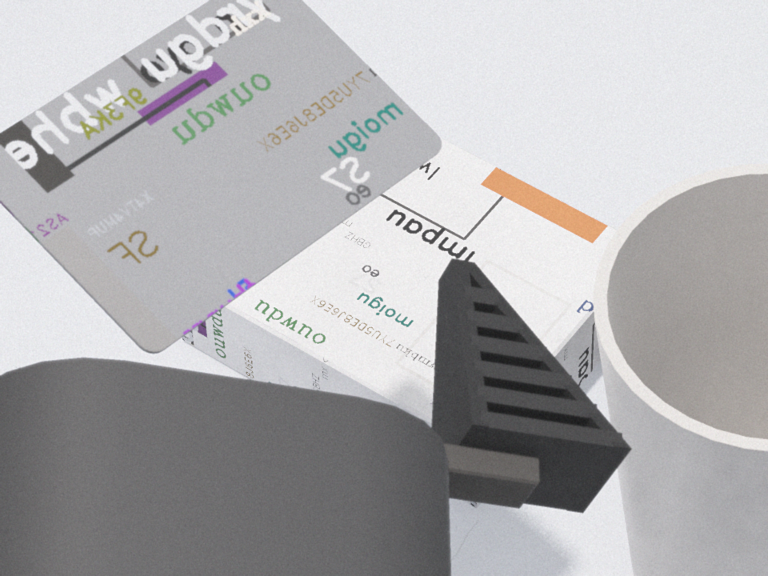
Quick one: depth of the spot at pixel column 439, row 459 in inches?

23.2 in.

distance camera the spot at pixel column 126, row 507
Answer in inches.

21.8 in.

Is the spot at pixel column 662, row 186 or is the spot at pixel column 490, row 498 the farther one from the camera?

The spot at pixel column 662, row 186.

